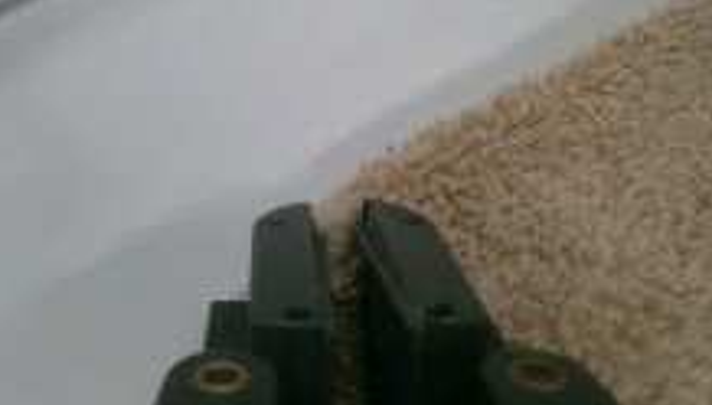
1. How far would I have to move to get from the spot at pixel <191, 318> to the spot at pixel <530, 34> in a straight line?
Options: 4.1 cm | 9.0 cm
9.0 cm
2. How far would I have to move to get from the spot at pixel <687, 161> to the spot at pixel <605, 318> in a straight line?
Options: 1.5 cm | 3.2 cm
3.2 cm
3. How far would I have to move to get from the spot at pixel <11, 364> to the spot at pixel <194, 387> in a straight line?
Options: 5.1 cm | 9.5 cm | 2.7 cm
5.1 cm
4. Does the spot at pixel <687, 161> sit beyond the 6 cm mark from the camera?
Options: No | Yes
Yes
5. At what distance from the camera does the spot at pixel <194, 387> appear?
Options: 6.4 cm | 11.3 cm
6.4 cm
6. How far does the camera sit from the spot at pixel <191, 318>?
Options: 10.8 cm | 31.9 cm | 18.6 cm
10.8 cm
